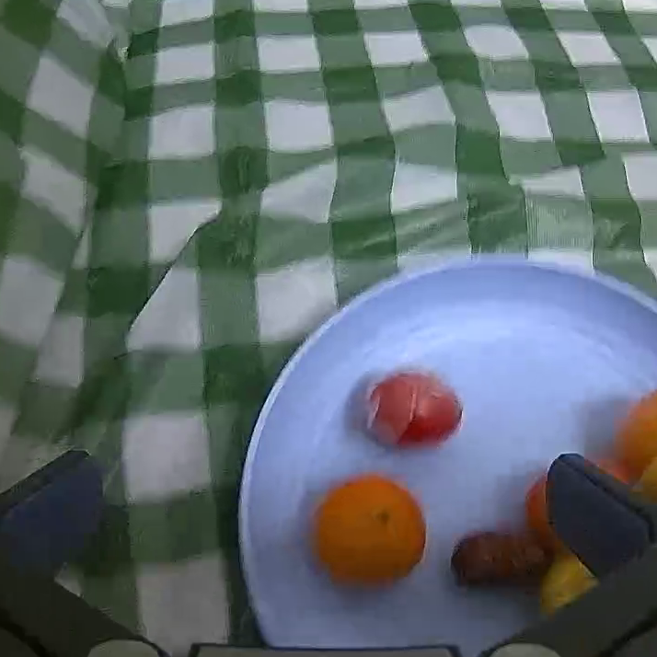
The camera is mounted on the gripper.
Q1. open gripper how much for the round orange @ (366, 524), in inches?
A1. about 1.4 in

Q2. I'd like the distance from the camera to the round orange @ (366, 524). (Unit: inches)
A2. about 8.2 in

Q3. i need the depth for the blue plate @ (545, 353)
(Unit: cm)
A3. about 26.4 cm

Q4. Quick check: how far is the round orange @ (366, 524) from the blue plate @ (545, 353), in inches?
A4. about 4.2 in

